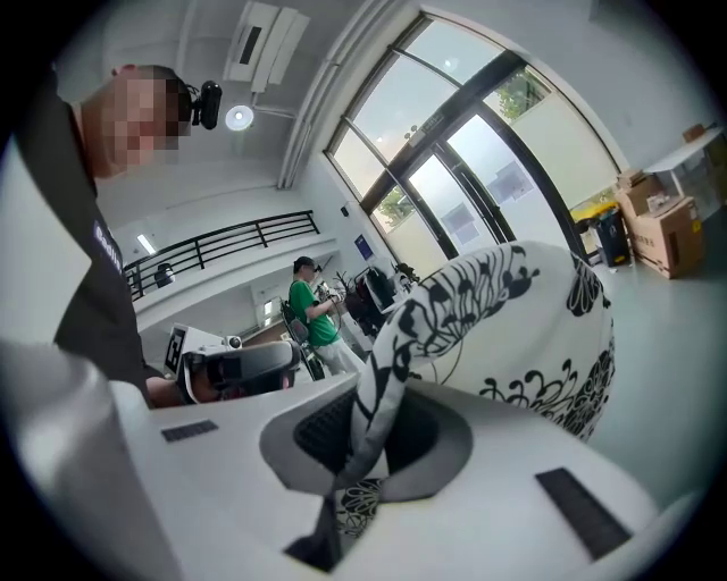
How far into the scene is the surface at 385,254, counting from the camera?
Roughly 299 centimeters

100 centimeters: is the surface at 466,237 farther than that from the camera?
Yes

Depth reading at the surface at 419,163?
Roughly 216 centimeters

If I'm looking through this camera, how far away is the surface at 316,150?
Roughly 308 centimeters

